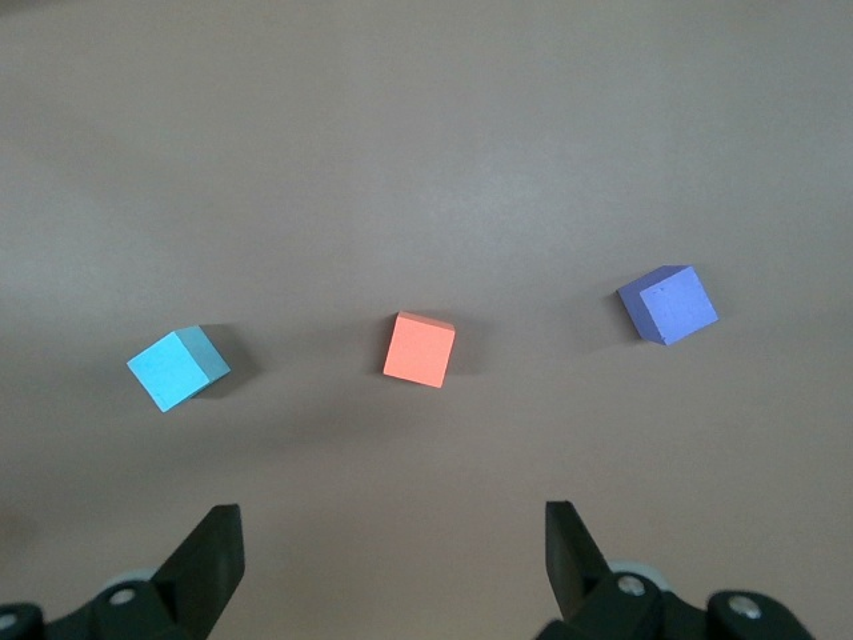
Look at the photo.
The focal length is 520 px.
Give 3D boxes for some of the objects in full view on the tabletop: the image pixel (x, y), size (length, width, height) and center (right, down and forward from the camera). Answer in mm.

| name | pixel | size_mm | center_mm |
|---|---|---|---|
| light blue cube | [183, 363] | [67, 62, 64] | [-247, 45, 532] |
| light blue cube | [668, 304] | [69, 68, 59] | [241, -18, 531] |

